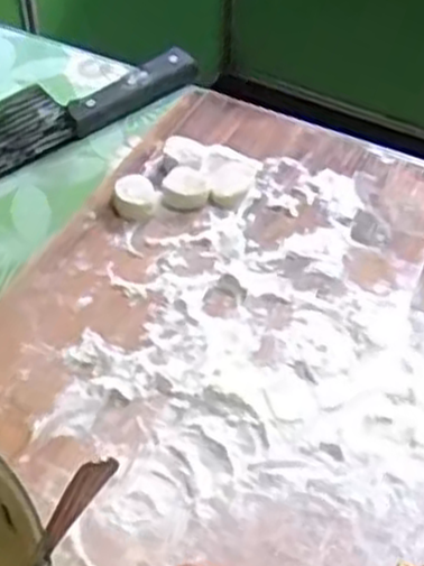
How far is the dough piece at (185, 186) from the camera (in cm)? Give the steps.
Edges: (160, 188), (208, 188)
Real size: about 3.2 cm
Size in pixels = 208 - 160 = 48 px
Focal length: about 870 px
Depth = focal length * real size / size in pixels = 870 * 3.2 / 48 = 58.0 cm
